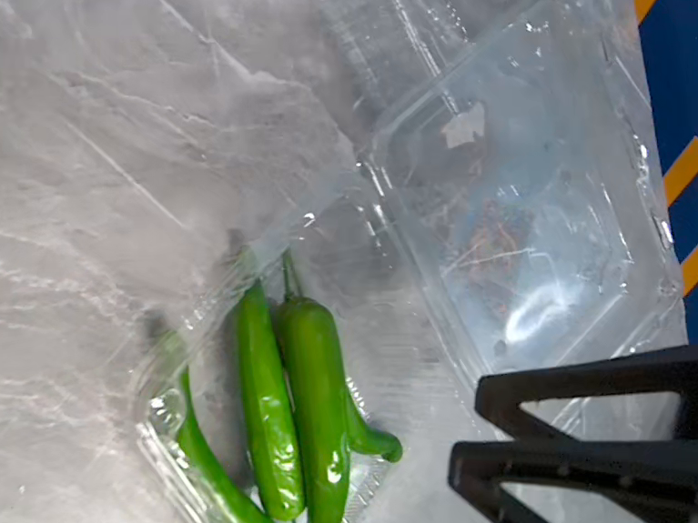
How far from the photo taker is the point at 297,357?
25.7 cm

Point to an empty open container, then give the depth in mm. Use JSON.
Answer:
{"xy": [514, 143], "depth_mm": 438}

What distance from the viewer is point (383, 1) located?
353mm

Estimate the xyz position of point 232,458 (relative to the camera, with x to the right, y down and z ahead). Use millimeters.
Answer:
(-51, 79, 256)

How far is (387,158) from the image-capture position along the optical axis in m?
0.345

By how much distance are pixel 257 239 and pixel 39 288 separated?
0.104 m

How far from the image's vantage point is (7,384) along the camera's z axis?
7.41 inches

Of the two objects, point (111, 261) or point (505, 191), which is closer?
point (111, 261)

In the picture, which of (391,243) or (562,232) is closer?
(391,243)

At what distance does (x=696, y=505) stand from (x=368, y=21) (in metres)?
0.251

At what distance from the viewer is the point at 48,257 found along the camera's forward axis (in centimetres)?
20.2

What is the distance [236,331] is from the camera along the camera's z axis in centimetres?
25.6

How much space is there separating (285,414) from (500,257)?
0.691 feet

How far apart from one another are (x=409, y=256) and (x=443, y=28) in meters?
0.137

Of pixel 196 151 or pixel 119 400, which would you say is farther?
pixel 196 151

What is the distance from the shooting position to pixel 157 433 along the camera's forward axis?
0.759 feet

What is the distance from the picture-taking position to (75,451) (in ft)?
0.672

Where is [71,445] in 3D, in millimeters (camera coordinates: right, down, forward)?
(-100, 63, 204)
